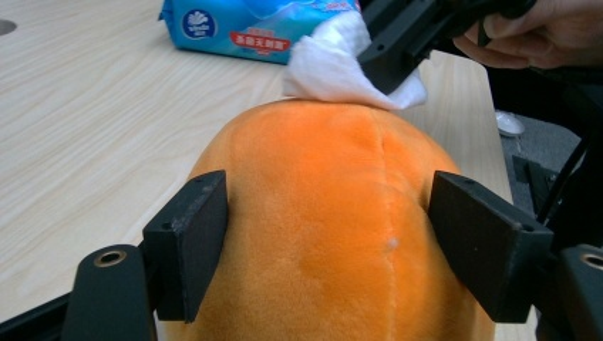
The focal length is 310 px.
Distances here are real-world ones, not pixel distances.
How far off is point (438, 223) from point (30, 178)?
0.769ft

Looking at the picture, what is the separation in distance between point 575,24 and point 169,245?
22.0 centimetres

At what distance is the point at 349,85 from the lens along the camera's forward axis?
0.120m

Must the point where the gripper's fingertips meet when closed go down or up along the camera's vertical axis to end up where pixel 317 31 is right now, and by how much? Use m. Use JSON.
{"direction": "up", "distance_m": 0.062}

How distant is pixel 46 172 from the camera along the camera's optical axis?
0.647ft

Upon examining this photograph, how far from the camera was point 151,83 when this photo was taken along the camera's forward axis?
28.1 centimetres

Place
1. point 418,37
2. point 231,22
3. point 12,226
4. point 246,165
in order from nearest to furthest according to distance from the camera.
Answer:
point 246,165, point 418,37, point 12,226, point 231,22

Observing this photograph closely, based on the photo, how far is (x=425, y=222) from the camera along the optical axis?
0.290 feet

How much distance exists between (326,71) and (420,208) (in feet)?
0.203

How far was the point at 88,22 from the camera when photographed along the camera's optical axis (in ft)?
1.150

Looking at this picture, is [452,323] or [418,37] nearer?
[452,323]

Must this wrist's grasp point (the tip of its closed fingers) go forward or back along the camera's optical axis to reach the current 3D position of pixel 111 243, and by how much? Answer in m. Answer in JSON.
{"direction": "forward", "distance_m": 0.056}

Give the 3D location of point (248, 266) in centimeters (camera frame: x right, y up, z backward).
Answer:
(-1.4, -2.5, -7.9)

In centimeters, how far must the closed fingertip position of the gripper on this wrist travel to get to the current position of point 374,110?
3.9

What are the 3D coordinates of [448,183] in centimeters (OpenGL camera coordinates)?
(4.0, -0.4, -8.5)

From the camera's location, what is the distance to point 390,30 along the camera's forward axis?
119mm

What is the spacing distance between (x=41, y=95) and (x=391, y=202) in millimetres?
297

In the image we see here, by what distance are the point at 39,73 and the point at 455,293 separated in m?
0.354

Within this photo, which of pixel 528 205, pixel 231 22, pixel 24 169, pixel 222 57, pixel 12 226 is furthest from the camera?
pixel 528 205

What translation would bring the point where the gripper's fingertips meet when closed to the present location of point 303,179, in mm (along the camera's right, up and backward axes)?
(-9, 5, 28)

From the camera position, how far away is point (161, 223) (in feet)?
0.211

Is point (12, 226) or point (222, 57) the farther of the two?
point (222, 57)

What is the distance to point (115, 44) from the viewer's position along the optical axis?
32.2cm

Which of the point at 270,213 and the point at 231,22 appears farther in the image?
the point at 231,22

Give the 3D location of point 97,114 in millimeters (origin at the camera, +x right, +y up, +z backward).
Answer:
(-161, 45, -242)

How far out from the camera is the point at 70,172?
200 mm

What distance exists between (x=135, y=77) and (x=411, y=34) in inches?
10.16
